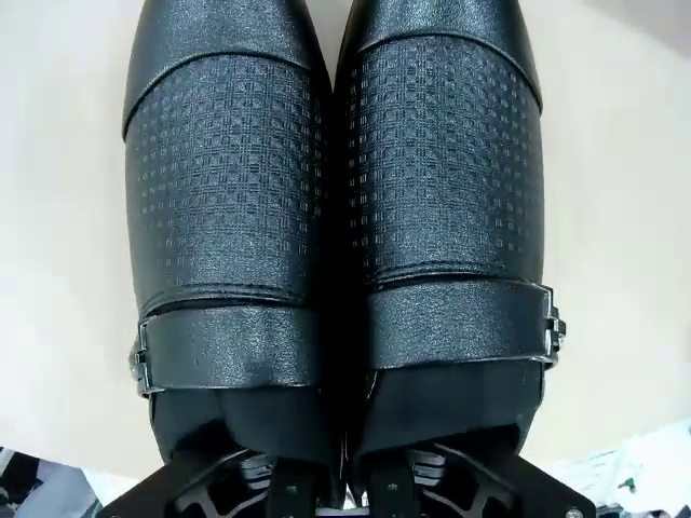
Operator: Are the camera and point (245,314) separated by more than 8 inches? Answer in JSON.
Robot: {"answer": false}
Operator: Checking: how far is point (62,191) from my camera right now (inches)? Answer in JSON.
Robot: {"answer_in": 6.2}
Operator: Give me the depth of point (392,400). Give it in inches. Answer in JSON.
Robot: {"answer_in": 3.8}
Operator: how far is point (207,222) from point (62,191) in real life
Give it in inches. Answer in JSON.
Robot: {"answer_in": 4.9}
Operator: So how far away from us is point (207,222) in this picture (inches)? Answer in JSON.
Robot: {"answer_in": 3.7}
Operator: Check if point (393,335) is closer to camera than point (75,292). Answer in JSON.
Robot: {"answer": true}
